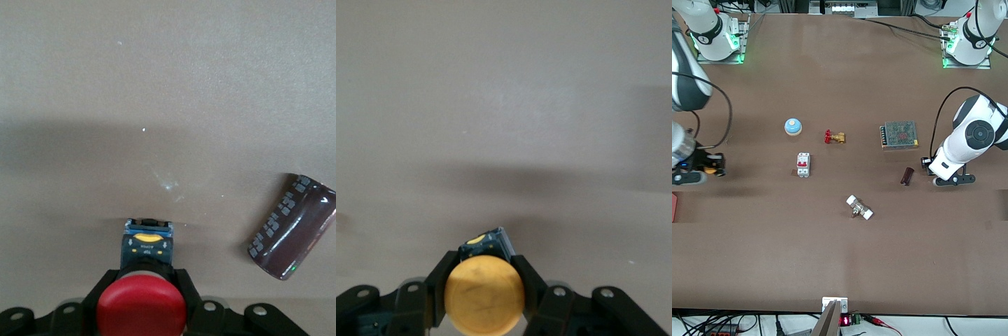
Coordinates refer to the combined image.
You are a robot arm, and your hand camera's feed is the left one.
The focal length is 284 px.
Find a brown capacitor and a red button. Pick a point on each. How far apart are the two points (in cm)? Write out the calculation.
Brown capacitor: pixel (295, 226), depth ≈ 16.5 cm
Red button: pixel (141, 312), depth ≈ 11.7 cm
Offset across the image ≈ 9.1 cm
Depth offset = 16.5 - 11.7 = 4.8 cm
Distance = √(offset across the image² + depth offset²) = √(9.1² + 4.8²) = 10.3 cm
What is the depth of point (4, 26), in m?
0.157
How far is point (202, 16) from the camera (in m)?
0.158
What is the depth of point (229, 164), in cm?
17.9
